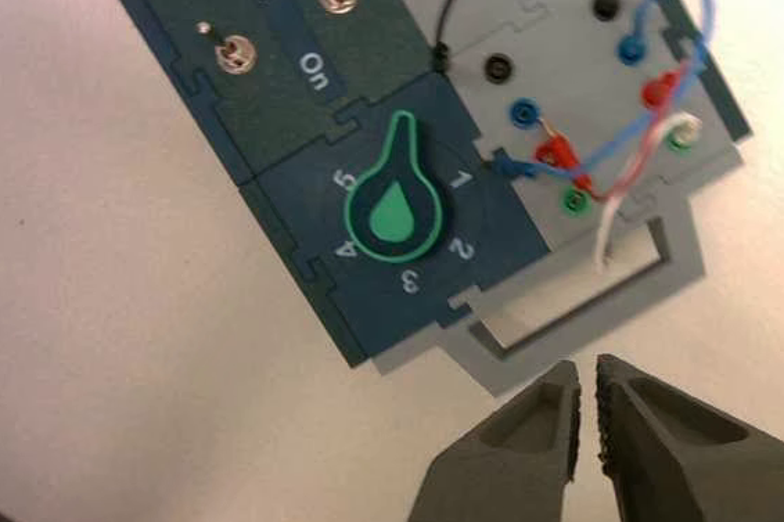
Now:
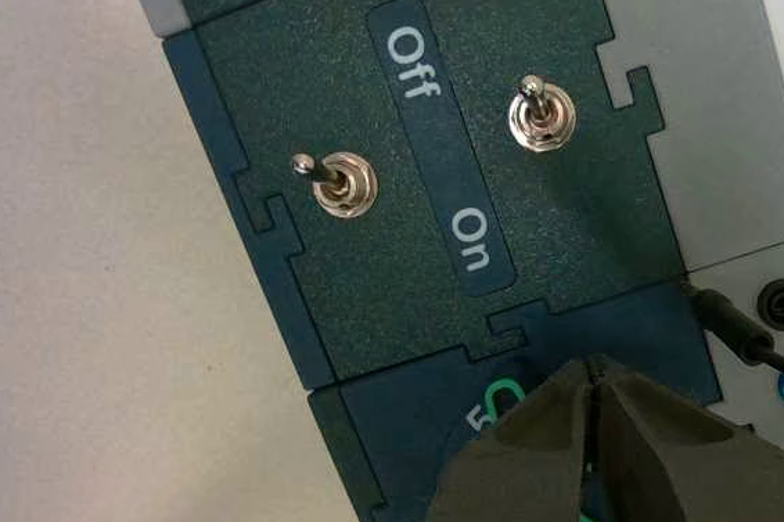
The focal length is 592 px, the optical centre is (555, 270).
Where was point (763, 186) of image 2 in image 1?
[469, 5]
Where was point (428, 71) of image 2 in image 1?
out of view
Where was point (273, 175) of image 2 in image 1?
[194, 57]
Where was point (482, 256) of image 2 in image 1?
[323, 80]
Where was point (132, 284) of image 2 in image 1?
[121, 213]
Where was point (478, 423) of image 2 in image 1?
[342, 181]
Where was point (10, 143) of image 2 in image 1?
[22, 131]
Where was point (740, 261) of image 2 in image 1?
[468, 50]
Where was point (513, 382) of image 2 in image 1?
[356, 151]
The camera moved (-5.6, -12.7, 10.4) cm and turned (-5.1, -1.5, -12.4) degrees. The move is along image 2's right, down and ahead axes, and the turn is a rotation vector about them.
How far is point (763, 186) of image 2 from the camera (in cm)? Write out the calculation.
Match in image 1: (469, 5)
Lens distortion: small
Corrected for the turn = (469, 5) rotated by (5.1, 1.5, 12.4) degrees = (548, -71)
Disparity in y = -71 - 186 = -257 px
Pixels from centre = -71 - 270 = -341 px
Depth = (focal length × move down - pixels from centre × move ahead) / disparity = (592 × (-12.7) - (-341) × 10.4) / (-257) = (-7518.4 - (-3546.4)) / (-257) = -3972 / (-257) = 15.5 cm
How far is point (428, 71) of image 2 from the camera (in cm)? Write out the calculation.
Match in image 1: out of view, so can't triangulate
Depth by eye ≈ 14.7 cm
